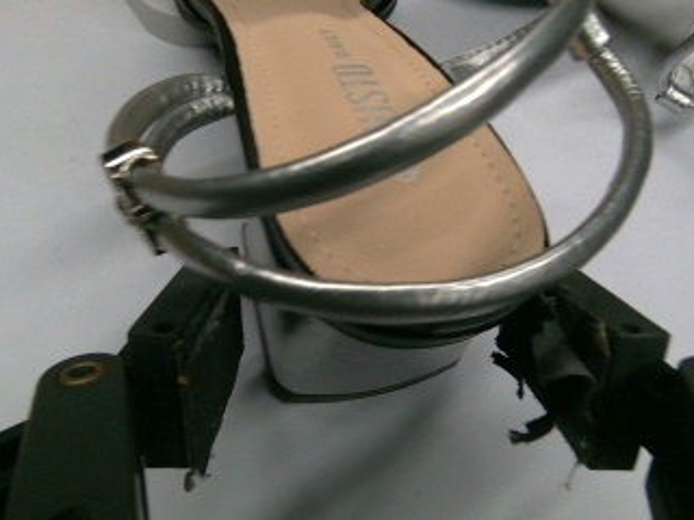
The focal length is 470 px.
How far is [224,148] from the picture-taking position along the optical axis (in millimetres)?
153

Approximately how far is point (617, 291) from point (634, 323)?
0.09 metres

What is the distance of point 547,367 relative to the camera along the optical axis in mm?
78

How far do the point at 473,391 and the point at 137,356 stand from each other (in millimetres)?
86

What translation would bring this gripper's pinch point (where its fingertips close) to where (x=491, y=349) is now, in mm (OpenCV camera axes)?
(32, 17, 14)

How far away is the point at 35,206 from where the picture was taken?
131 millimetres

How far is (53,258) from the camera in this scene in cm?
12.3

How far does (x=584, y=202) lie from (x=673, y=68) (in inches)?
3.08

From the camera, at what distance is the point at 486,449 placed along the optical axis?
0.11m

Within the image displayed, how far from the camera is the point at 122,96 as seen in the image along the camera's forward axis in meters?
0.16

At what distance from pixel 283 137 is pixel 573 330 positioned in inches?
2.34

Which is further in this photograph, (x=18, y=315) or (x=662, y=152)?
(x=662, y=152)

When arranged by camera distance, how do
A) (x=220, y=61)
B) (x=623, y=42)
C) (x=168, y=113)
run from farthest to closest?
(x=623, y=42), (x=220, y=61), (x=168, y=113)

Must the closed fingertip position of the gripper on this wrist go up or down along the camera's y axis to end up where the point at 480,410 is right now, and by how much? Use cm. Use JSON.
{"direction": "down", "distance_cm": 3.0}

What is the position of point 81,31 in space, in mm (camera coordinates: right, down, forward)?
(-101, -87, 175)

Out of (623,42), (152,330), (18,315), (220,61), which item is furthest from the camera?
(623,42)

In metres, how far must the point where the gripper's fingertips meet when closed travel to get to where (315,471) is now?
0.04

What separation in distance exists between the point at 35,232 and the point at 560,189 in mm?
166

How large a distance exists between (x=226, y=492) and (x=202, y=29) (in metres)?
0.16

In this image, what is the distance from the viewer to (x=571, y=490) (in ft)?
0.37

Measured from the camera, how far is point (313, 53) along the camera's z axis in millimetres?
106

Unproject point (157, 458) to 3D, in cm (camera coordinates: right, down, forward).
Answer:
(-2.8, 2.9, 6.7)

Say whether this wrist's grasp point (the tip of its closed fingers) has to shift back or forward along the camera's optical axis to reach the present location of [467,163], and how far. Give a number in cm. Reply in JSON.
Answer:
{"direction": "back", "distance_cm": 3.4}

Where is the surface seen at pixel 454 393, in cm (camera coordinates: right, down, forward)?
(2.7, 3.4, 12.0)

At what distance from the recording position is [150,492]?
0.319ft

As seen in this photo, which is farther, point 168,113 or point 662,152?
point 662,152

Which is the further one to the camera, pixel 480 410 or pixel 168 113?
pixel 480 410
